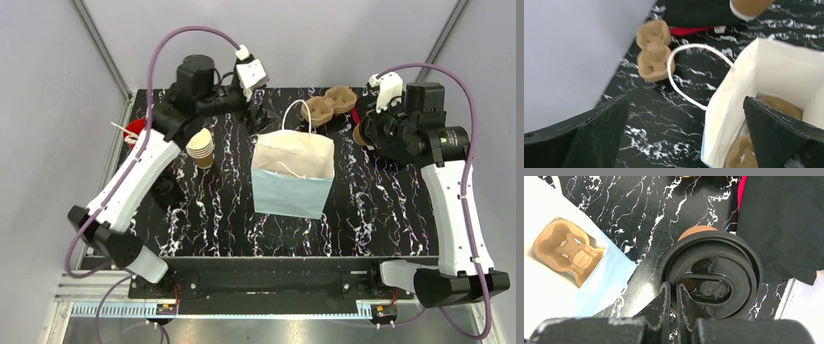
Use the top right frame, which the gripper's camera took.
The bag at [782, 73] — how far ahead of the fingertips along the approach axis? Looks like 16.2 cm.
Which direction, left or right, aligns the end effector with the bag at [782, 73]? Right!
